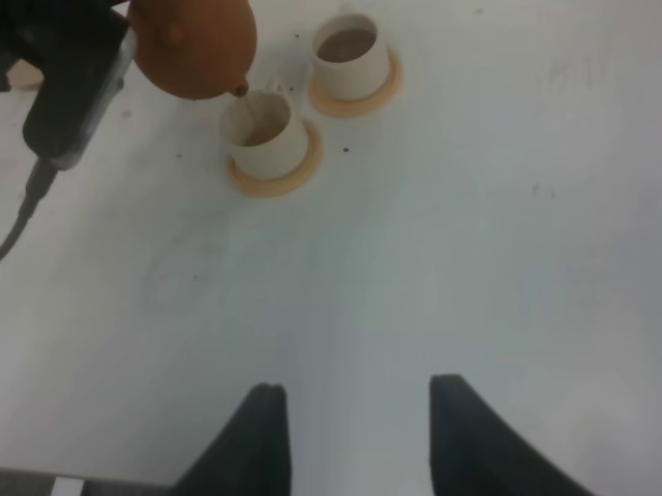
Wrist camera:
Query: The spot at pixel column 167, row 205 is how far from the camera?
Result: Around 48.6 cm.
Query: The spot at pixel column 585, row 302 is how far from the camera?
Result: Around 35.4 cm.
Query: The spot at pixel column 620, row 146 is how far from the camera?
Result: Around 40.0 cm.
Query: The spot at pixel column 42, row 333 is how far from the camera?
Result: Around 45.4 cm.
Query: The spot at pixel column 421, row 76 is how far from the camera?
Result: Around 48.1 cm.
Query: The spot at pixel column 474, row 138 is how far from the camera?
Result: Around 43.6 cm.
